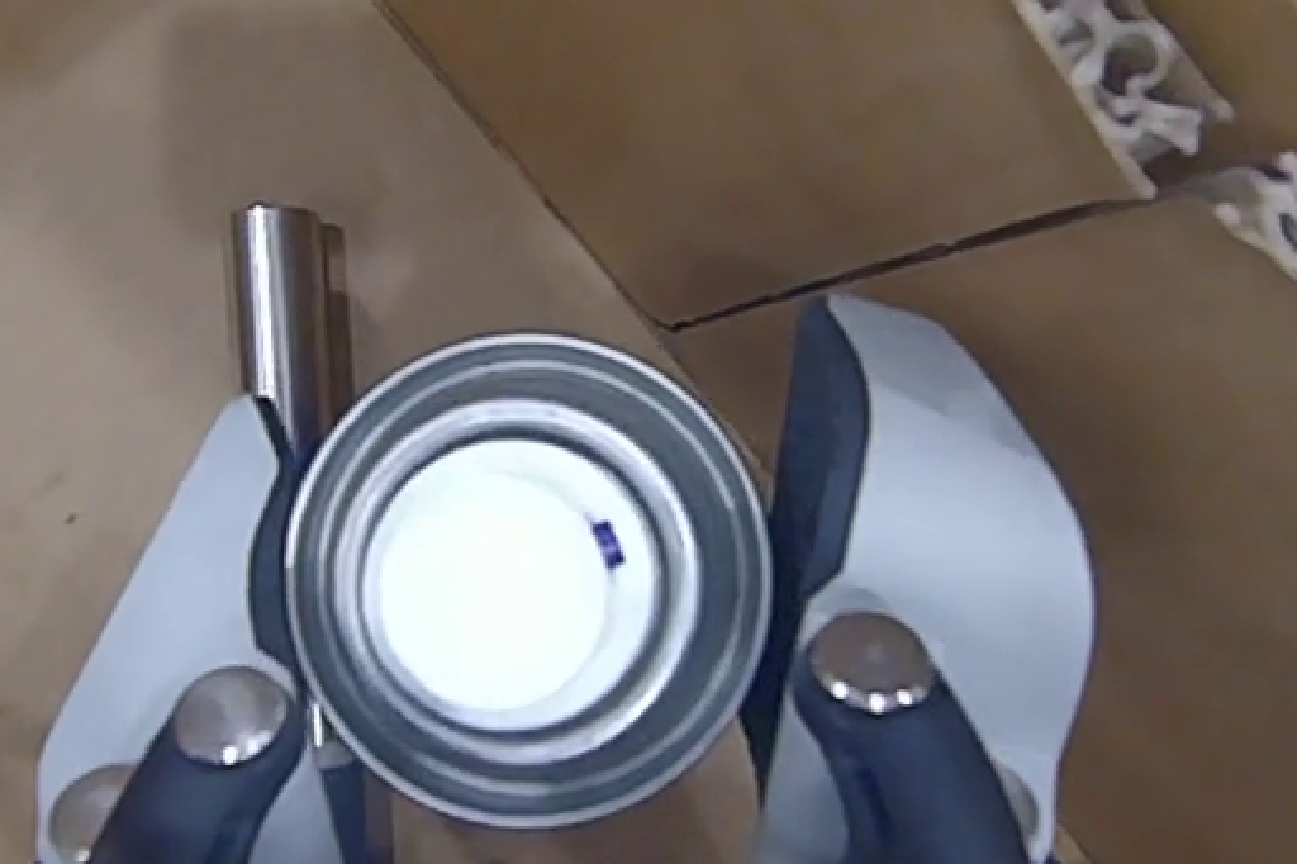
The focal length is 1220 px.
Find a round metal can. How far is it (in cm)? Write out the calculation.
Pixel: (525, 563)
Endpoints: (526, 335), (526, 824)
Apparent size = 824 − 335 = 489 px
Actual size ≈ 3.9 cm
Distance from the camera = focal length × actual size ÷ apparent size = 1220 × 3.9 ÷ 489 = 9.7 cm
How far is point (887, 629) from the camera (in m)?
0.088
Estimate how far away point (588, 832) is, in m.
0.215
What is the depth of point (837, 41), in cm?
9.6
